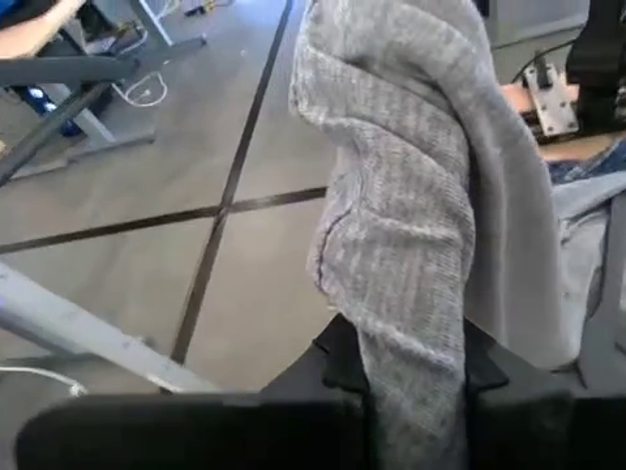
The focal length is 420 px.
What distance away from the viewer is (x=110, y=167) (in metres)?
2.844

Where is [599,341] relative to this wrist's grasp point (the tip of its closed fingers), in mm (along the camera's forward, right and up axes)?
(330, 298, -99)

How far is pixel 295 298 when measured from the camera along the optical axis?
163.6 centimetres

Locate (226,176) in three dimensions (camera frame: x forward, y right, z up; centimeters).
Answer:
(229.9, -45.3, 30.7)

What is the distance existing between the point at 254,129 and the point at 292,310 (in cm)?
128.2

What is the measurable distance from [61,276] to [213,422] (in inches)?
101.16

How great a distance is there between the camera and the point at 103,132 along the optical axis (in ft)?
10.144

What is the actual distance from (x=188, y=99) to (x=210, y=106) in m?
0.295

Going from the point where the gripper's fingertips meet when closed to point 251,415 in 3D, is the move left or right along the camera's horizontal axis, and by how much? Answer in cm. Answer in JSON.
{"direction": "left", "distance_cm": 2.6}

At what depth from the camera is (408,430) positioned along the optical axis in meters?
0.063

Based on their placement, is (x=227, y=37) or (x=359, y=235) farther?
(x=227, y=37)

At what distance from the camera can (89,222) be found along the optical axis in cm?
249.9

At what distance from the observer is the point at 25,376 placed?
1.891 metres

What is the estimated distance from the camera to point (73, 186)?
2.853 m

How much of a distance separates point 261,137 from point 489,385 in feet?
8.043

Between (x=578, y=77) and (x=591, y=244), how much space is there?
0.257m

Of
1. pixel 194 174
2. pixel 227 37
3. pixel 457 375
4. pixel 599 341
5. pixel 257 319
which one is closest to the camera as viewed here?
pixel 457 375

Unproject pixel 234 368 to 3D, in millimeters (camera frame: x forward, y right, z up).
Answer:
(1542, -278, -480)

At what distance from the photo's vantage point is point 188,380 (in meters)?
0.616

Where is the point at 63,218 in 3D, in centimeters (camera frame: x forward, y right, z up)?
(263.0, -146.5, 9.5)

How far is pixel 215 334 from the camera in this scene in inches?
65.55

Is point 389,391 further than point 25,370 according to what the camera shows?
No

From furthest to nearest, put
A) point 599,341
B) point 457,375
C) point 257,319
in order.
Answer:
point 257,319 → point 599,341 → point 457,375

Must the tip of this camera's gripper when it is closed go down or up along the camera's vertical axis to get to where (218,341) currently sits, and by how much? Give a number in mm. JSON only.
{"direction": "down", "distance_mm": 385}

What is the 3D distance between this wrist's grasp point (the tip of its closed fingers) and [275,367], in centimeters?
145.4

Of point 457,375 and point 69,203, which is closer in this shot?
point 457,375

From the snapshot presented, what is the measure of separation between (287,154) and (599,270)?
1878 mm
